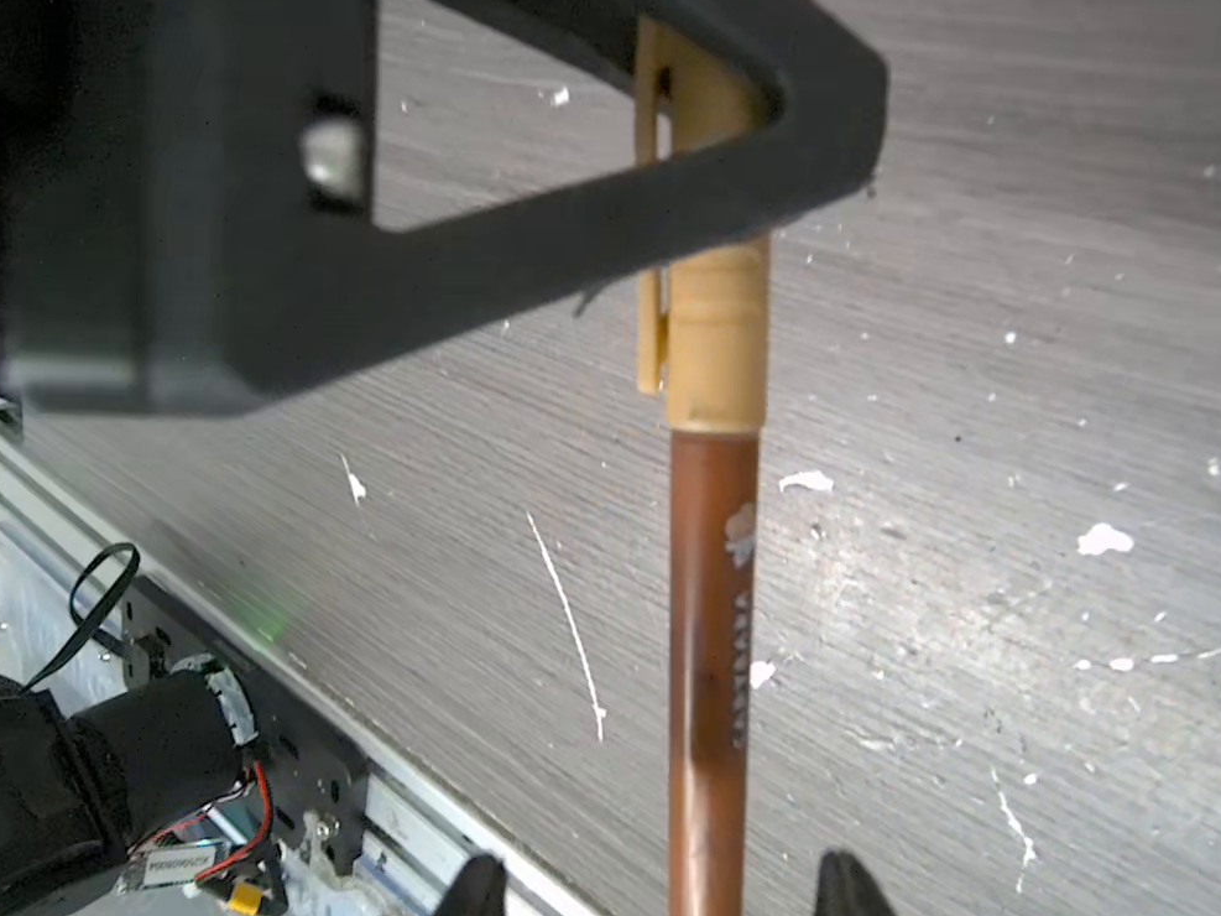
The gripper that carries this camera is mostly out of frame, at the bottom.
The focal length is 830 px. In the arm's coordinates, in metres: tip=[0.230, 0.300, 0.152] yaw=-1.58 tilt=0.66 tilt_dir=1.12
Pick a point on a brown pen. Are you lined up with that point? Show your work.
Brown pen: pixel (698, 327)
Where the gripper would land, going straight down: (742, 830)
Error right in the picture ≈ -0.009 m
Error up in the picture ≈ 0.059 m
Picture right, in the arm's axes = (cos(yaw), sin(yaw)) = (cos(-1.58), sin(-1.58)) = (-0.009, -1.000)
Picture up, in the arm's axes = (-sin(yaw), cos(yaw)) = (1.000, -0.009)
Move = error right × picture right + error up × picture up = -0.009 × (-0.009, -1.000) + 0.059 × (1.000, -0.009) = (0.059, 0.008) m
Target = tip + move = (0.230, 0.300) + (0.059, 0.008) = (0.289, 0.308) m
Length of the move = √(0.059² + 0.008²) = 0.060 m
Lined up (within 0.02 m)? 0.060 ≥ 0.02, so no
